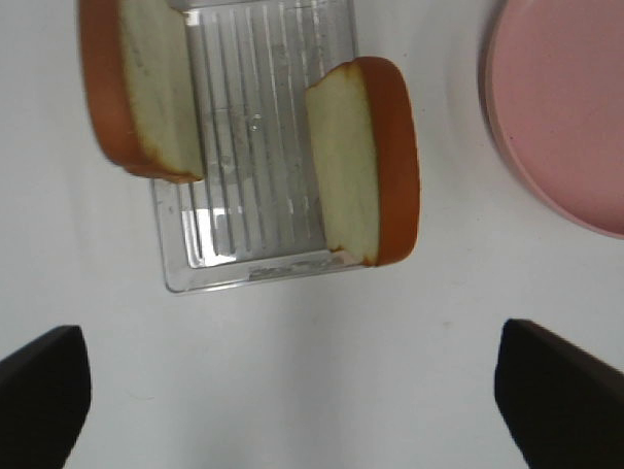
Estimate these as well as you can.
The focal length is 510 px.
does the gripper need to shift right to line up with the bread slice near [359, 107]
yep

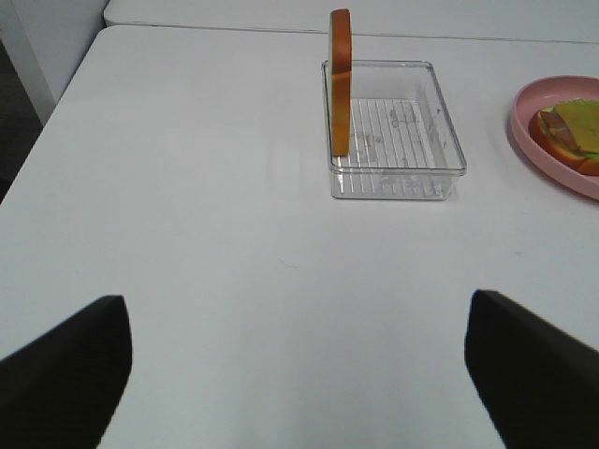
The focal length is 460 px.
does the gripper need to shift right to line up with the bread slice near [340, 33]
yep

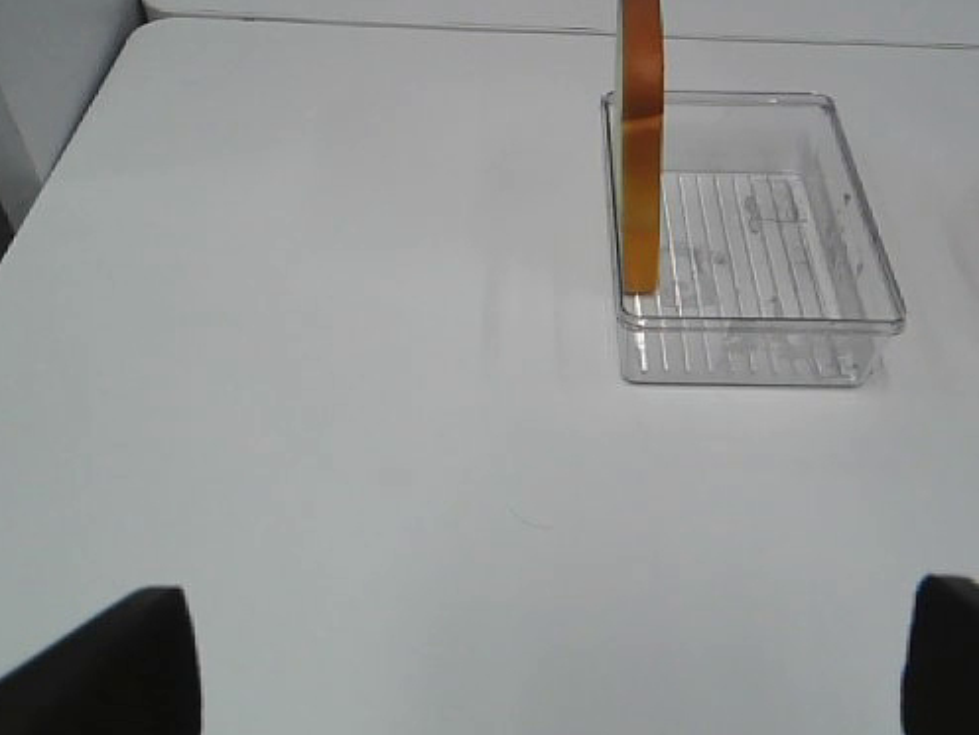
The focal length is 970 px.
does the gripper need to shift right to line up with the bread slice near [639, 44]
yep

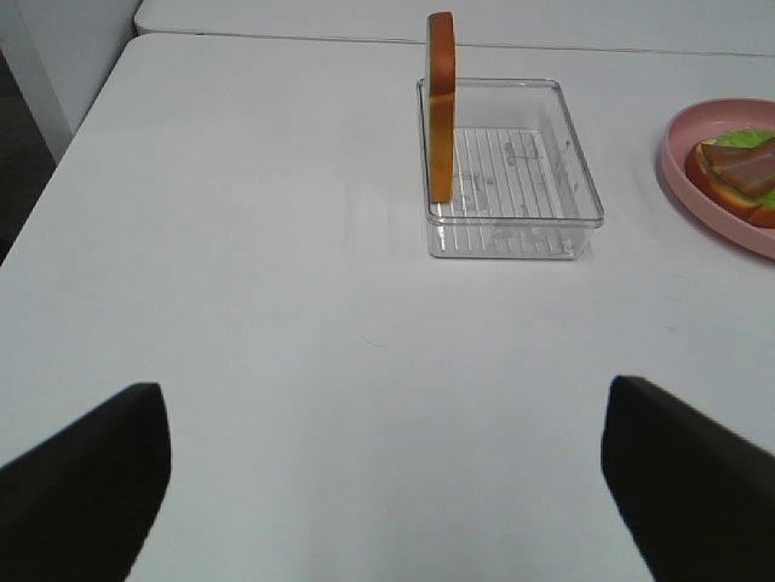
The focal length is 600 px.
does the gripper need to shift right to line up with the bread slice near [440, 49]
yep

